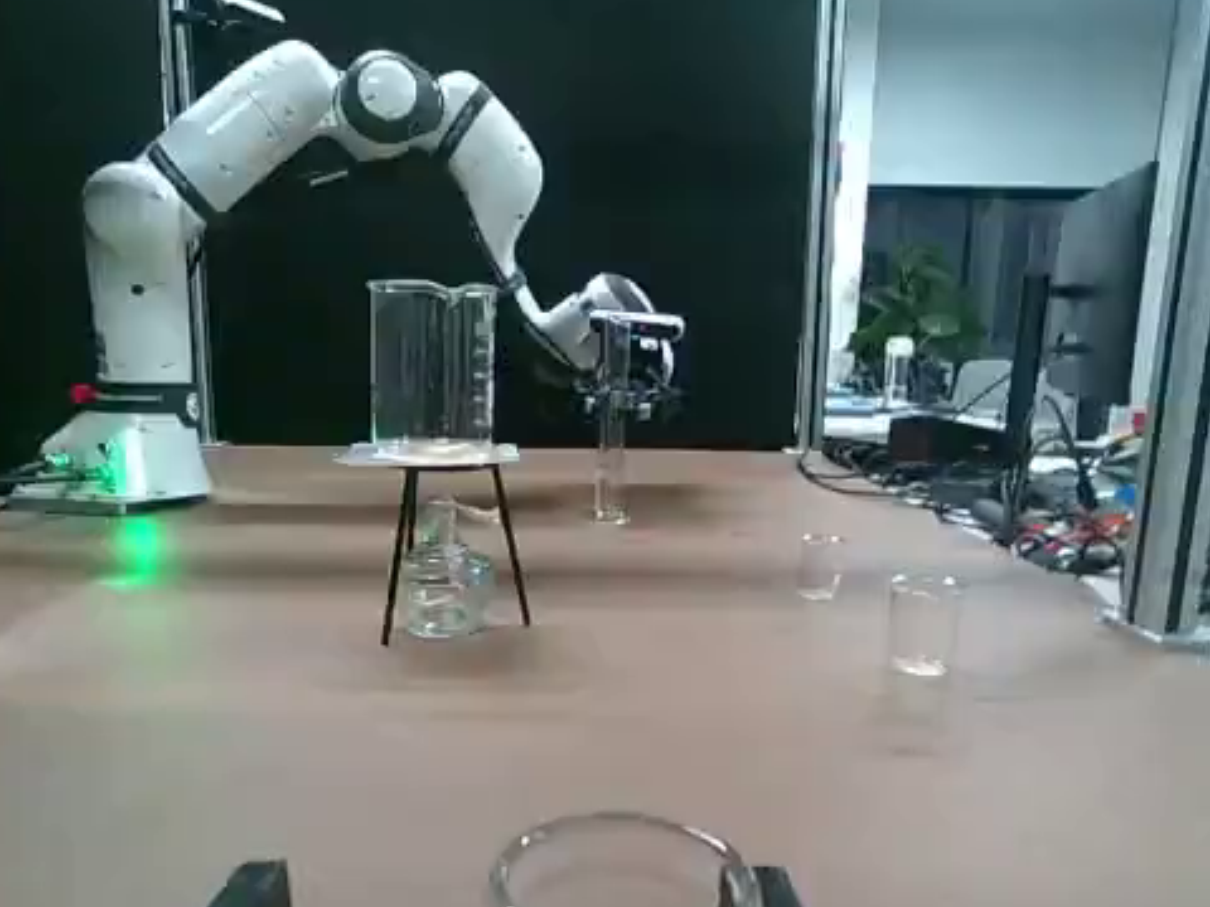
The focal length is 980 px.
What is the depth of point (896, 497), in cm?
138.9
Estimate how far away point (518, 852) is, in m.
0.138
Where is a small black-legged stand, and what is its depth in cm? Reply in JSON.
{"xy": [404, 542], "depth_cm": 70.1}
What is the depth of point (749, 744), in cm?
52.7
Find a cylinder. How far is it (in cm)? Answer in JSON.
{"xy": [432, 348], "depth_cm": 67.9}
